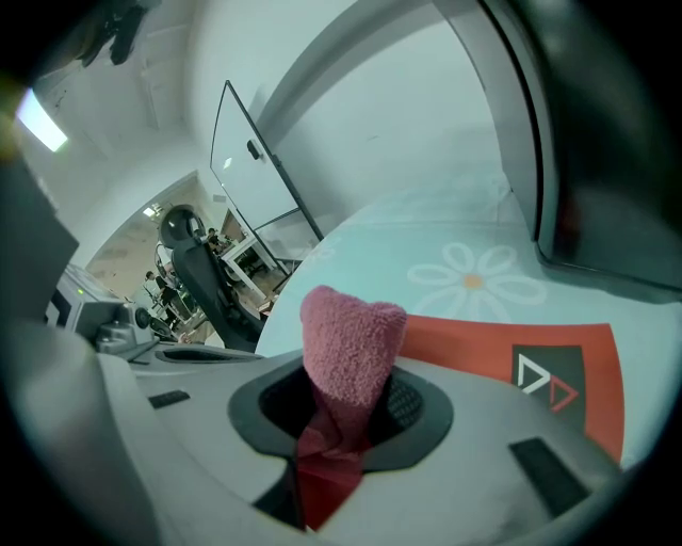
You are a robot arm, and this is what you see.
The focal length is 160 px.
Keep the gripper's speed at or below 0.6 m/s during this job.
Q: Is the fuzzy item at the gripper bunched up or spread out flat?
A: Bunched up
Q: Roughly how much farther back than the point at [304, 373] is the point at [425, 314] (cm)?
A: 8.5 cm.
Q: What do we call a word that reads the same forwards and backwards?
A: It is called a palindrome.
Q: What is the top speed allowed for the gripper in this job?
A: 0.6 m/s
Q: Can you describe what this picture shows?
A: A wide-angle view from a gripper shows a bunched pink cloth above a light blue surface with a flower design and a red-orange item, with a whiteboard, a chair and people in the room behind.
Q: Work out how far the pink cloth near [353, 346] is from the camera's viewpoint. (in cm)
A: 6.3 cm.
